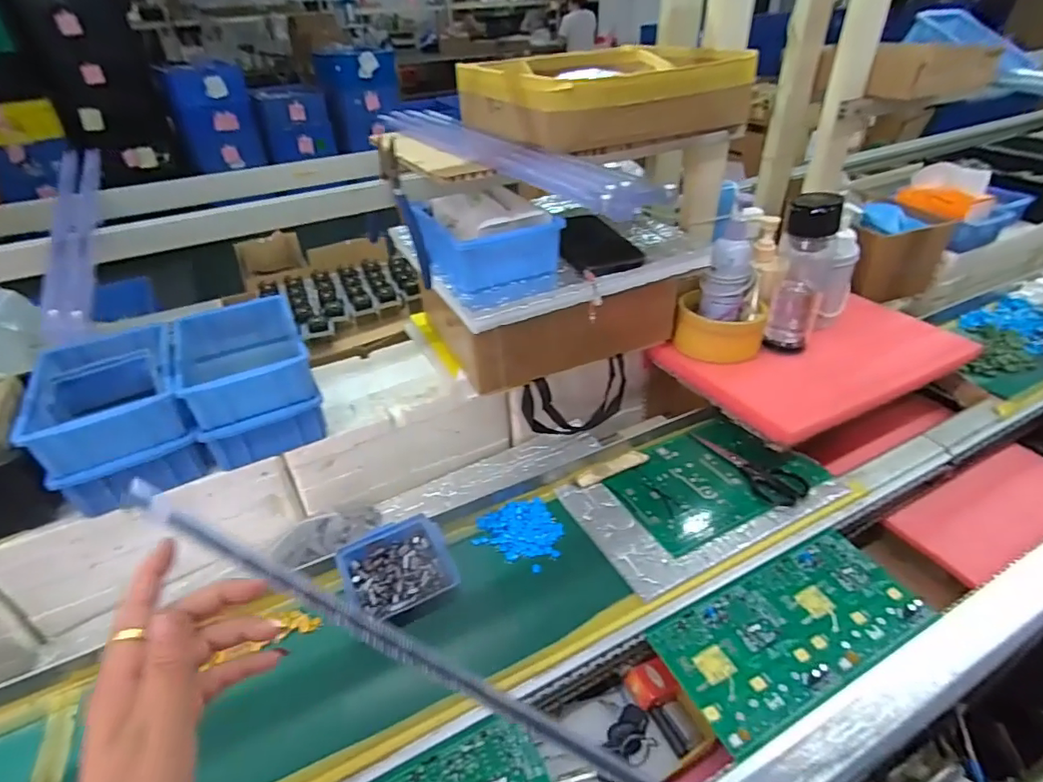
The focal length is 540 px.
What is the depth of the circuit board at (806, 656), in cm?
52.1
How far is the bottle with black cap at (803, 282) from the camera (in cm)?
74.4
